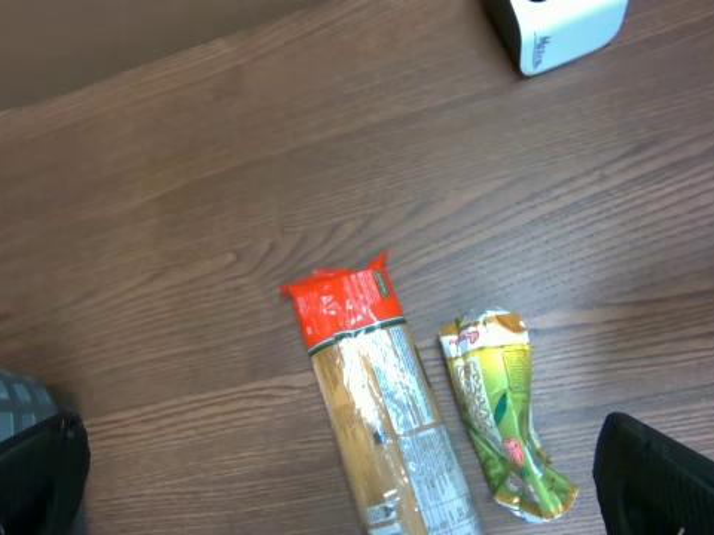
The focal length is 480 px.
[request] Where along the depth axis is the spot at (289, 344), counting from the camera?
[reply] The distance between the lens and the spot at (289, 344) is 0.417 m.
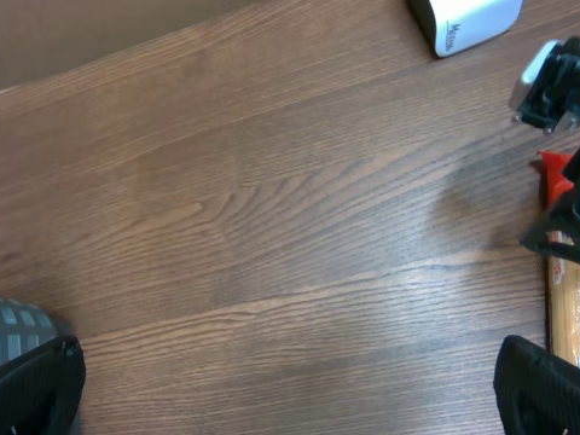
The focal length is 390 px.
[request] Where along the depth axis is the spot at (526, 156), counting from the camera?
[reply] The distance between the lens and the spot at (526, 156) is 0.388 m.
